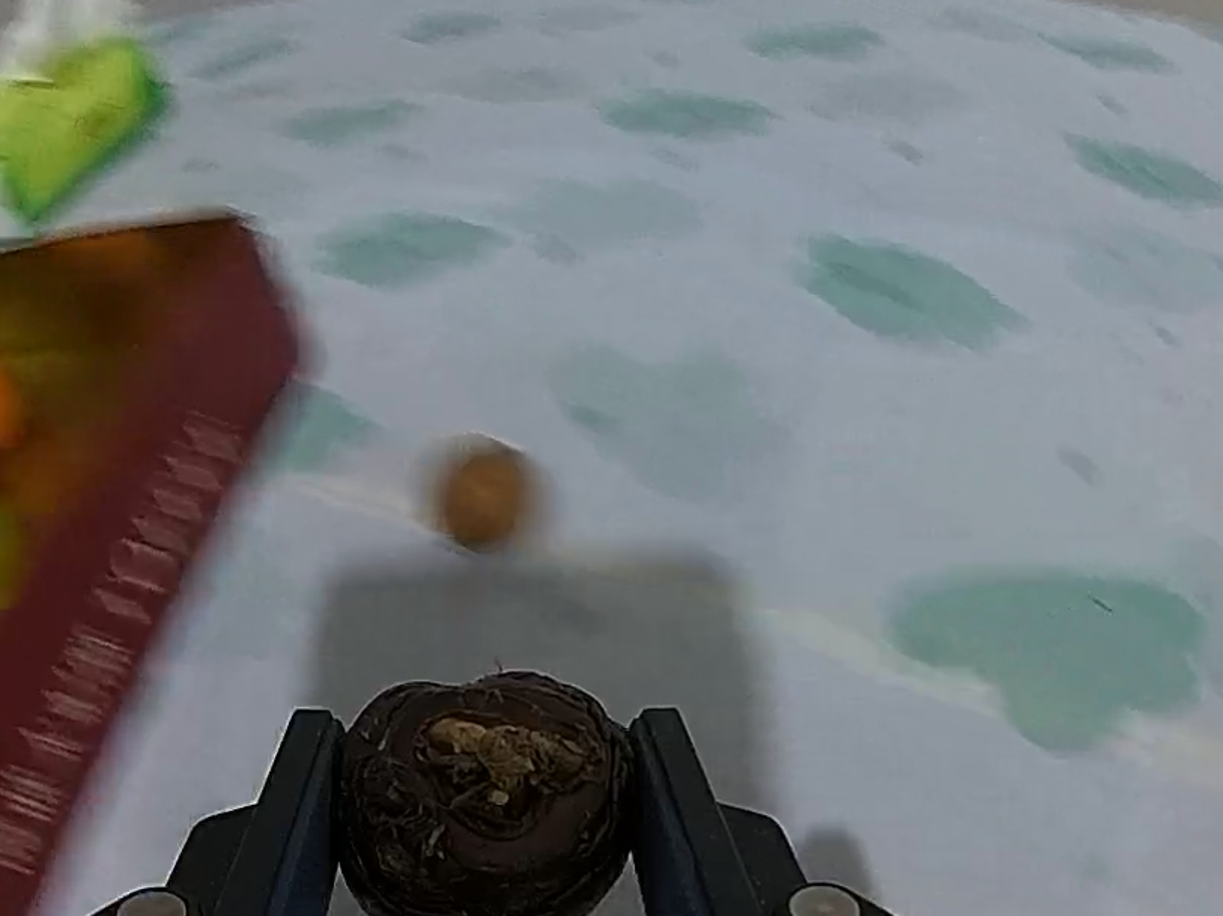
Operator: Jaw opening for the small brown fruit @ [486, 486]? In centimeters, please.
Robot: The width across the small brown fruit @ [486, 486] works out to 2.1 cm.
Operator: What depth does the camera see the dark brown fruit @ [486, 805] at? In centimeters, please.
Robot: In camera coordinates, the dark brown fruit @ [486, 805] has a depth of 9.9 cm.
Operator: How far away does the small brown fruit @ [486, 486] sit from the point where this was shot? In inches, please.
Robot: From where the picture was taken, the small brown fruit @ [486, 486] is about 7.8 in away.
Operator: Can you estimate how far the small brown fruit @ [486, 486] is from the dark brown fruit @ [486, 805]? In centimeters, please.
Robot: The actual distance between the dark brown fruit @ [486, 805] and the small brown fruit @ [486, 486] is close to 10.5 cm.
